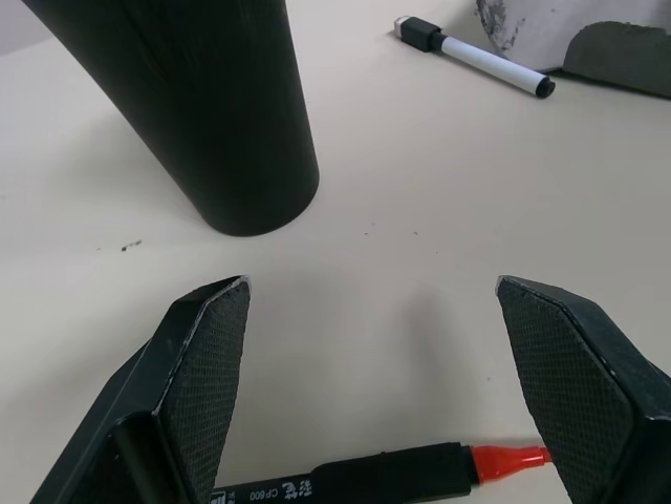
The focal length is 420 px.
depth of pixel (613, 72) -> roughly 7.8 in
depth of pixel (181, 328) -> roughly 2.7 in
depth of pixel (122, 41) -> roughly 4.3 in
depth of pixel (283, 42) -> roughly 5.5 in
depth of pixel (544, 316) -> roughly 3.1 in
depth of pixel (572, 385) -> roughly 2.7 in
